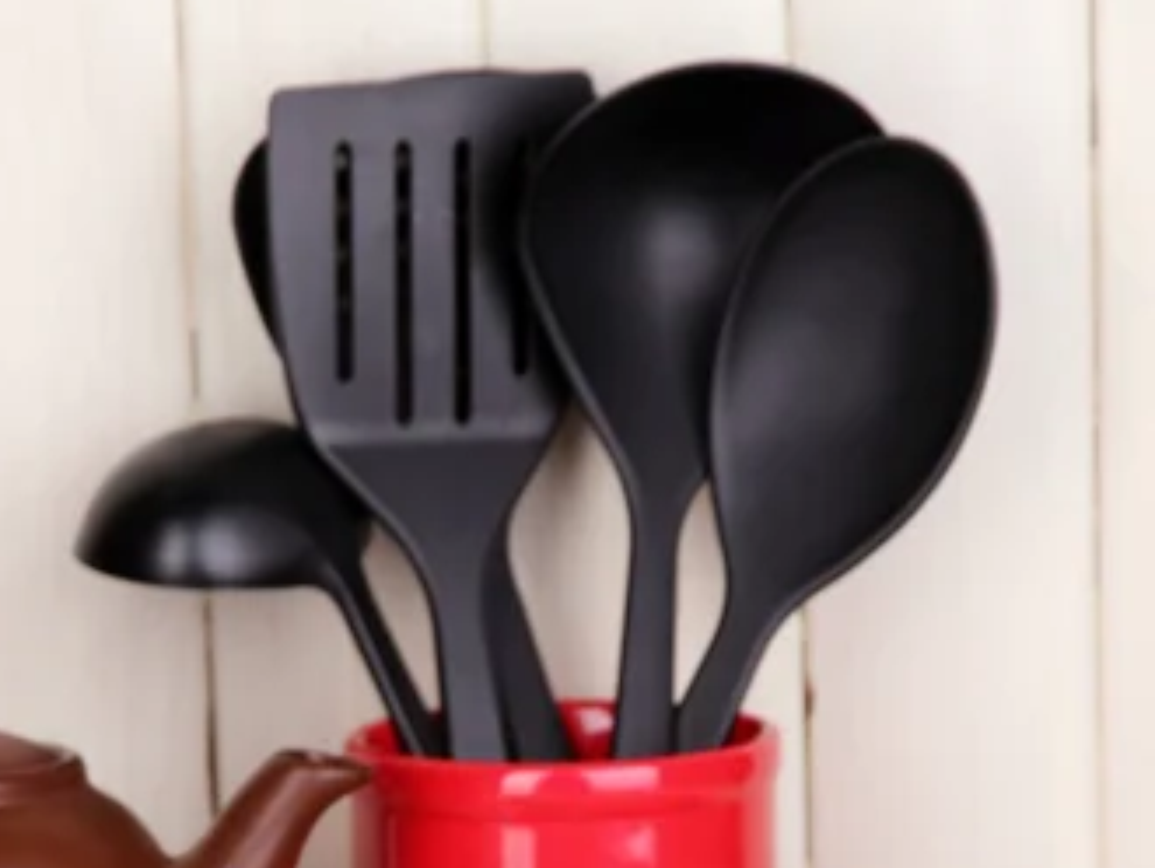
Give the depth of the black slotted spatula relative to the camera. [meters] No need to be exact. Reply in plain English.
In camera coordinates, the black slotted spatula has a depth of 1.2 m.
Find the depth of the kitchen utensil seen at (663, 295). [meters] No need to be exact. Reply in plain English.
From where the picture was taken, the kitchen utensil seen at (663, 295) is about 1.2 m away.
